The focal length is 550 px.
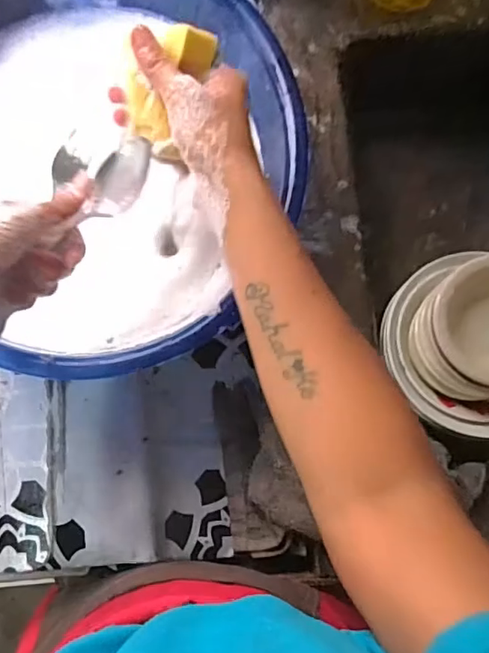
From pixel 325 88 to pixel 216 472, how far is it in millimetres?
363

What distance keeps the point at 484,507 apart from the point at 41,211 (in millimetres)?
417

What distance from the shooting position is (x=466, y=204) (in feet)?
2.221

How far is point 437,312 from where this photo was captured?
1.671 ft

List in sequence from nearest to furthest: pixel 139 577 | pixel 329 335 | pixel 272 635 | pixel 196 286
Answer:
1. pixel 272 635
2. pixel 329 335
3. pixel 139 577
4. pixel 196 286

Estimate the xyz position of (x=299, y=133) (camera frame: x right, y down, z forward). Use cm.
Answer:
(3.7, -14.6, 48.9)

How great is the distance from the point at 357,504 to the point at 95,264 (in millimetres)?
312

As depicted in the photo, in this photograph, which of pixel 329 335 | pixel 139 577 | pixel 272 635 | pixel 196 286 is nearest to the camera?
pixel 272 635

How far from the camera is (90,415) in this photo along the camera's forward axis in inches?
18.68

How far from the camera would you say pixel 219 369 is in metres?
0.537

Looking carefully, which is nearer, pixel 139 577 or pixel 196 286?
pixel 139 577

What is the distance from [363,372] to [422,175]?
393 millimetres

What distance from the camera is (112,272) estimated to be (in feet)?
1.631

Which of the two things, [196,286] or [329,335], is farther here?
[196,286]

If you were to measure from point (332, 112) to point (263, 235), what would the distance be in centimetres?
23.6

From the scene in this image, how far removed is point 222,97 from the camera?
39.4 cm

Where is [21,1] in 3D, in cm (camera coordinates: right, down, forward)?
(-20.0, -27.4, 51.4)

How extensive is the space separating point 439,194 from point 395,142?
0.074 meters

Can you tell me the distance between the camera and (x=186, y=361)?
529 millimetres

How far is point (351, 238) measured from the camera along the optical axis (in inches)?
21.18

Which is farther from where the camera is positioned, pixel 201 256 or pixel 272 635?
pixel 201 256

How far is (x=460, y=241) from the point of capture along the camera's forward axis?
26.19 inches

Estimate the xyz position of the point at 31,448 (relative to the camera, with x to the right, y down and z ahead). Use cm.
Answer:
(-19.3, 11.1, 46.0)
